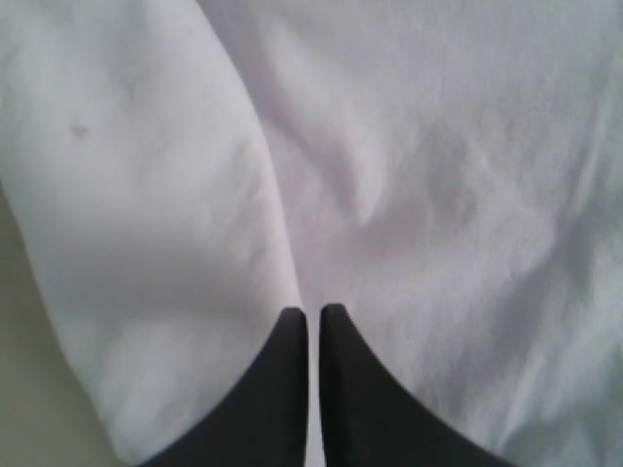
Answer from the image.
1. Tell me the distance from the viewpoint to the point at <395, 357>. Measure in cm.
Approximately 15.1 centimeters.
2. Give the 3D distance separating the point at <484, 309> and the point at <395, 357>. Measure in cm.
Approximately 3.1 centimeters.
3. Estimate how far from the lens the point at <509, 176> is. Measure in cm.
Approximately 14.7 centimeters.
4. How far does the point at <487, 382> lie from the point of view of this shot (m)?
Approximately 0.144 meters.
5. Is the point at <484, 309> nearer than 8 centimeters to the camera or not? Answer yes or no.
No.
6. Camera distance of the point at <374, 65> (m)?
Approximately 0.159 meters.
